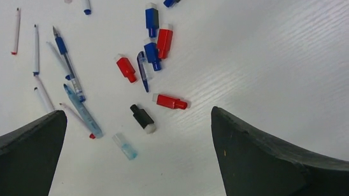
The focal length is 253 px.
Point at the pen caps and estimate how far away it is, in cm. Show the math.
Location: (158, 43)
Edges: (160, 59), (167, 24)
Size in the image = sqrt((167 - 160)^2 + (59 - 24)^2) = 36 px
Actual size ≈ 4.1 cm
Distance from the camera = focal length * actual size / size in the image = 253 * 4.1 / 36 = 28.8 cm
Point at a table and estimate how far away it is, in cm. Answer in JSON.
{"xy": [272, 24], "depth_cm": 23.6}
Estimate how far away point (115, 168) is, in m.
0.342
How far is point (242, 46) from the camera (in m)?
0.251
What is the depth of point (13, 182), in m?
0.092
